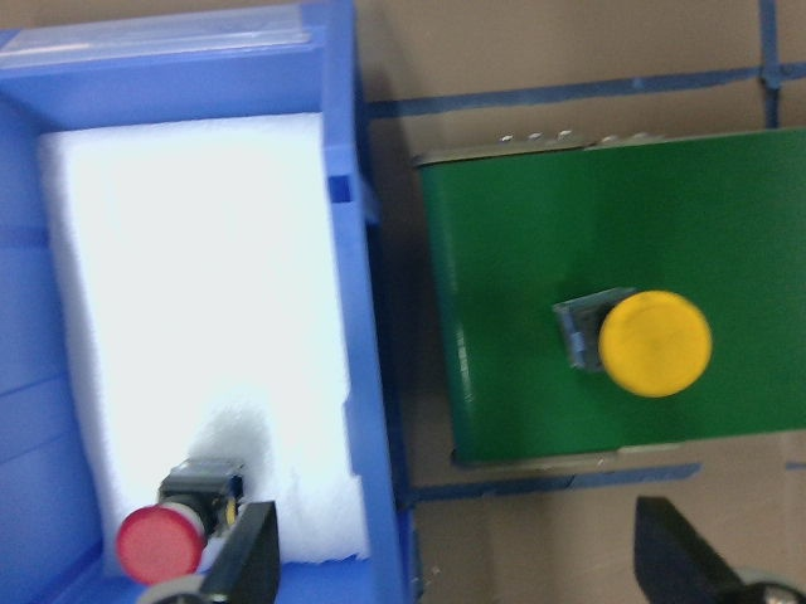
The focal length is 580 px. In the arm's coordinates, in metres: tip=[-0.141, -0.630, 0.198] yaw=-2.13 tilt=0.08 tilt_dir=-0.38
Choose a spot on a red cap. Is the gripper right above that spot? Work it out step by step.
Red cap: at (160, 546)
Spot straight below the gripper: (434, 384)
Gap right in the picture ≈ -0.126 m
Gap up in the picture ≈ -0.052 m
Picture right, in the arm's axes = (cos(yaw), sin(yaw)) = (cos(-2.13), sin(-2.13)) = (-0.531, -0.848)
Picture up, in the arm's axes = (-sin(yaw), cos(yaw)) = (0.848, -0.531)
Move = gap right * picture right + gap up * picture up = -0.126 * (-0.531, -0.848) + (-0.052) * (0.848, -0.531) = (0.023, 0.134) m
Goal = tip + move = (-0.141, -0.630) + (0.023, 0.134) = (-0.118, -0.496) m
Distance to move = sqrt(0.023^2 + 0.134^2) = 0.136 m
Lined up (within 0.02 m)? 0.136 >= 0.02, so no
